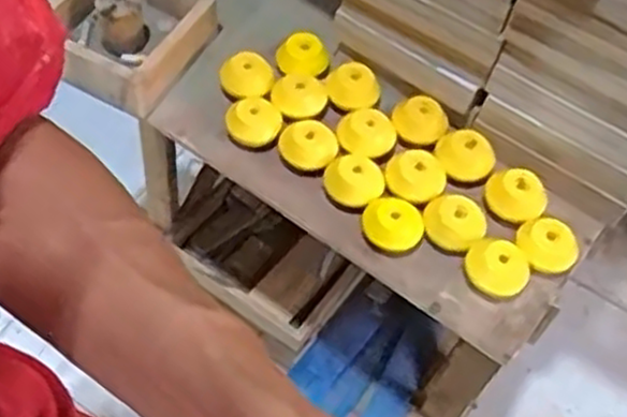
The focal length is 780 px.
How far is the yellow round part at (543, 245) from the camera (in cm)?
62.1
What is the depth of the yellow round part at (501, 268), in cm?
61.3
